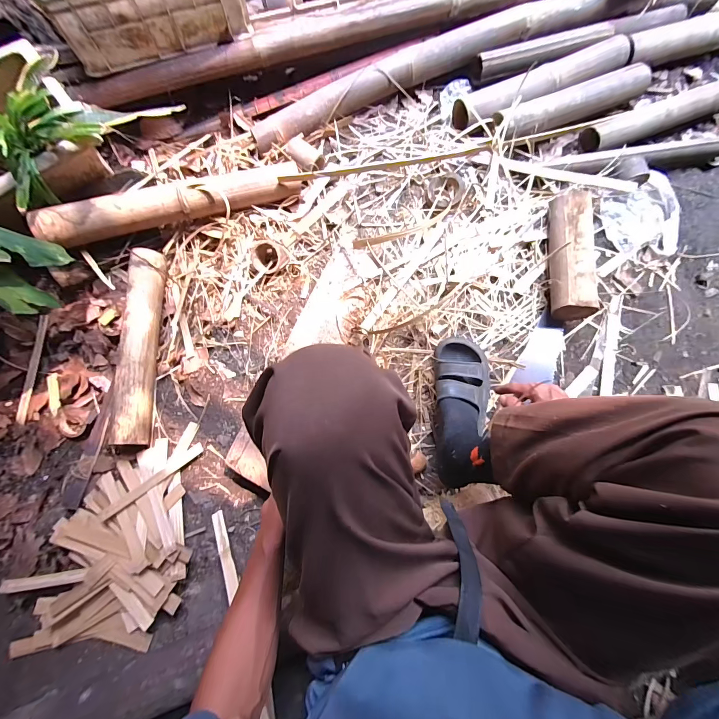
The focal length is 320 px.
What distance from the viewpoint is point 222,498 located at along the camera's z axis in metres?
0.681

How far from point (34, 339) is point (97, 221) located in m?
0.369

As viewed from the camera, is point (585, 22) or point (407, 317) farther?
point (585, 22)

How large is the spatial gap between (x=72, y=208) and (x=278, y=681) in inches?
37.38

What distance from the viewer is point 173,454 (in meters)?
0.704

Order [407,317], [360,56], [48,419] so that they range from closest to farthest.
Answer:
[407,317]
[48,419]
[360,56]

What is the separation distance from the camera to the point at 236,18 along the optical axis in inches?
29.12

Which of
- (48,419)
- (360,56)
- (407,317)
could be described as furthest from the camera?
(360,56)

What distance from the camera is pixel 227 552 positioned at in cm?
61.3

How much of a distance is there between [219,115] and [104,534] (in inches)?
40.03

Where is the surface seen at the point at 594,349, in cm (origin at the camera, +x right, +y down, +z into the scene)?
(52.4, -2.3, 72.2)

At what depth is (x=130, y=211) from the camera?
69.5 cm

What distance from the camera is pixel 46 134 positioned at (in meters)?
0.633

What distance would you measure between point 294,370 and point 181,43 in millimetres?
973

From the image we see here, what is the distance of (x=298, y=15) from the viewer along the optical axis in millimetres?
841

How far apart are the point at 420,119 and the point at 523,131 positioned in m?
0.255

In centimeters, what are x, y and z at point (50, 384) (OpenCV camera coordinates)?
(-73.8, 6.0, 77.2)

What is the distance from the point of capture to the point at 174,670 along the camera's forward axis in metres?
0.536

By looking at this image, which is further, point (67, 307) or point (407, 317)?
point (67, 307)

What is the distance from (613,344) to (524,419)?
485 millimetres

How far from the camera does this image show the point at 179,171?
854 mm

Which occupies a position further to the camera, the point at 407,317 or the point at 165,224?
the point at 165,224

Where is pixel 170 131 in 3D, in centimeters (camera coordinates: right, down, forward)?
(-49.8, -60.2, 85.3)
